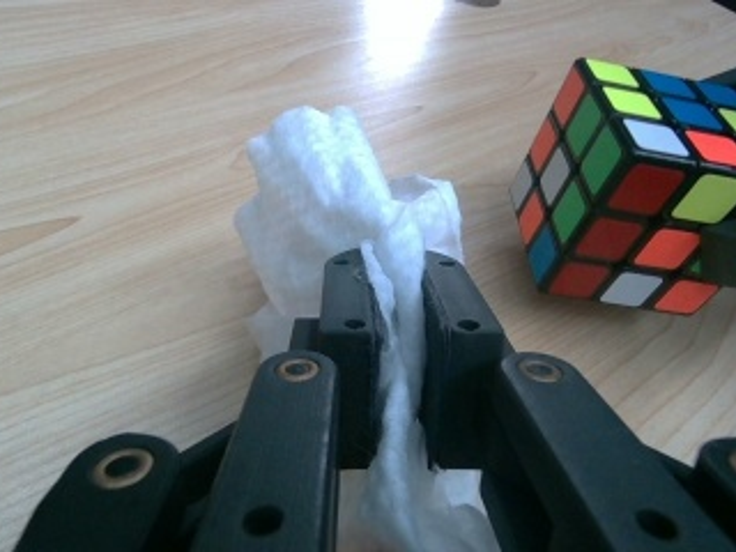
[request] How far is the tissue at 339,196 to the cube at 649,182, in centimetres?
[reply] Roughly 8.3 cm.
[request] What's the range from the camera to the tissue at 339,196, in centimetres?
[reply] The tissue at 339,196 sits about 10.9 cm away.
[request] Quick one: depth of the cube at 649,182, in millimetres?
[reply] Estimated at 133 mm.
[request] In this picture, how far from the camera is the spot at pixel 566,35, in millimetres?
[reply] Roughly 361 mm from the viewpoint.
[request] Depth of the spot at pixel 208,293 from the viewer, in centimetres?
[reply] It's 16.9 cm away.
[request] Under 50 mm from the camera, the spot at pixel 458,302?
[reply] no
